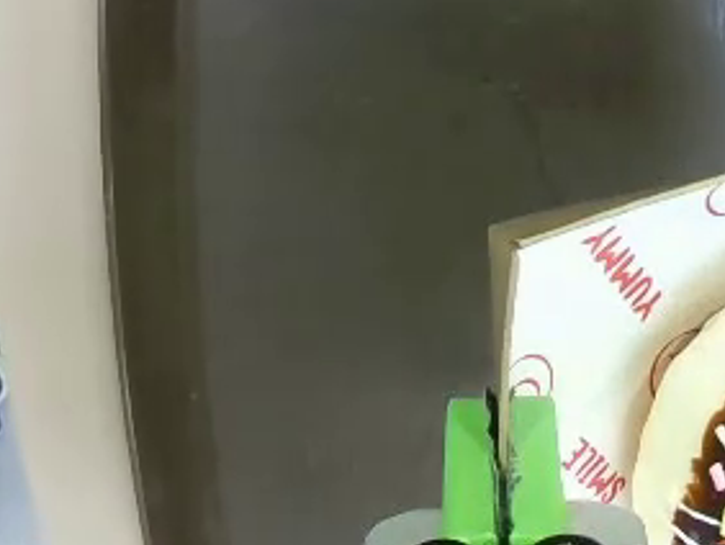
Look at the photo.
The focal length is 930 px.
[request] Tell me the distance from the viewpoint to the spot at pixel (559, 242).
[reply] 14.6 centimetres
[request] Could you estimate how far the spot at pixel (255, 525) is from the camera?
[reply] 39.4 centimetres
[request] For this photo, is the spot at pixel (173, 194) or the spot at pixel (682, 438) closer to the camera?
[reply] The spot at pixel (682, 438)
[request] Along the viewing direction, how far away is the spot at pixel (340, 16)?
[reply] 30.0 centimetres
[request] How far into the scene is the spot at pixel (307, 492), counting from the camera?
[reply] 38.1 centimetres
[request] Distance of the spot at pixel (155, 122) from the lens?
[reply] 31.7 centimetres
